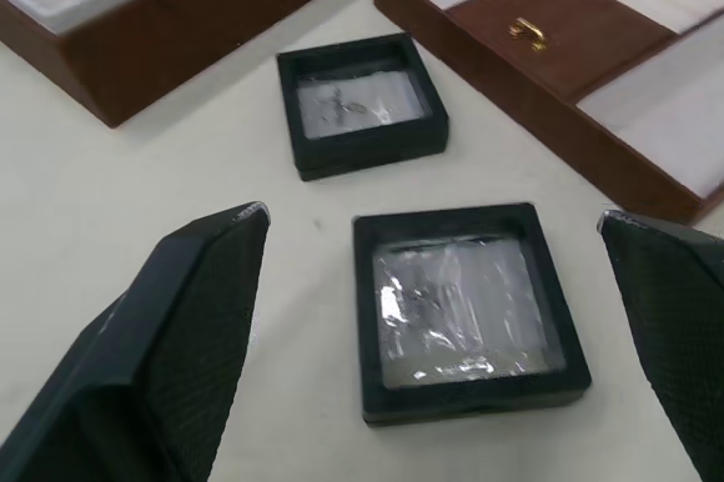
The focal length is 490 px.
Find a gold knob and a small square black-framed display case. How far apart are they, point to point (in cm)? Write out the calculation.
Gold knob: at (522, 28), depth ≈ 22.5 cm
Small square black-framed display case: at (365, 109), depth ≈ 22.3 cm
Offset in the image plane ≈ 8.2 cm
Depth offset = 22.5 − 22.3 = 0.2 cm
Distance = √(offset in the image plane² + depth offset²) = √(8.2² + 0.2²) = 8.2 cm
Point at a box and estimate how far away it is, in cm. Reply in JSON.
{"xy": [647, 63], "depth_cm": 21.0}
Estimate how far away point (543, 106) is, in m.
0.21
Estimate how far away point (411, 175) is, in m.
0.21
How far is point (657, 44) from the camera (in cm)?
21.6
